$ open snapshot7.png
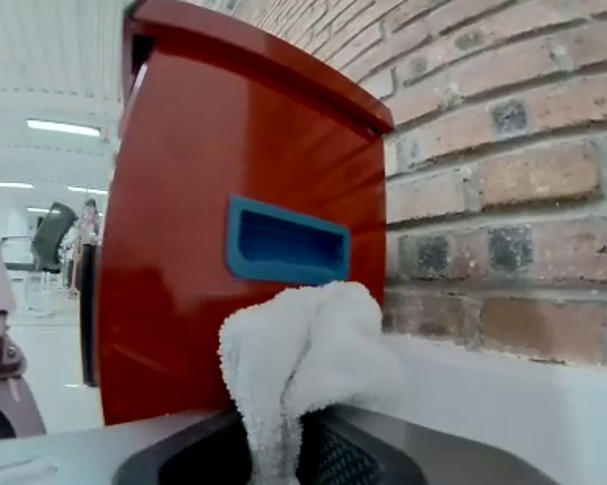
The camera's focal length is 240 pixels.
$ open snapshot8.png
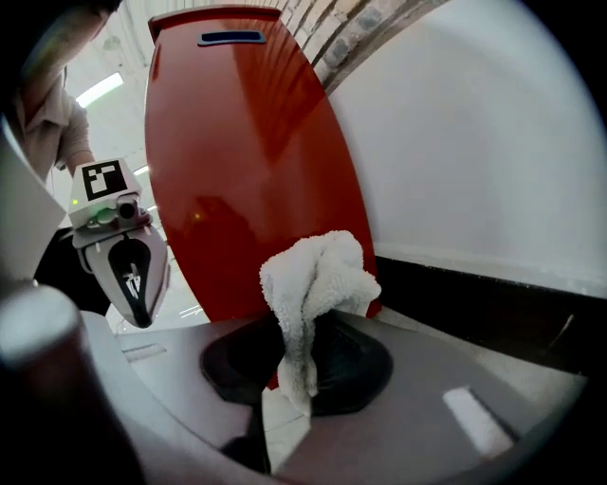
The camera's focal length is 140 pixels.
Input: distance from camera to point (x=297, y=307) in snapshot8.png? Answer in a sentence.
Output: Point (x=297, y=307) in snapshot8.png has a depth from the camera of 8.0 cm.
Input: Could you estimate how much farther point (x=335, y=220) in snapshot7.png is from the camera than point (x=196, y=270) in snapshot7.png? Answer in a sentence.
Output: The range offset of point (x=335, y=220) in snapshot7.png beyond point (x=196, y=270) in snapshot7.png is 5.4 cm.
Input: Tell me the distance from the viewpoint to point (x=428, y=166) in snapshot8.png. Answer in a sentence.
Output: The picture puts point (x=428, y=166) in snapshot8.png at a depth of 10.6 cm.
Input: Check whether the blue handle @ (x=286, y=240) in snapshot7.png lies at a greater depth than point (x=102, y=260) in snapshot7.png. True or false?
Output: True
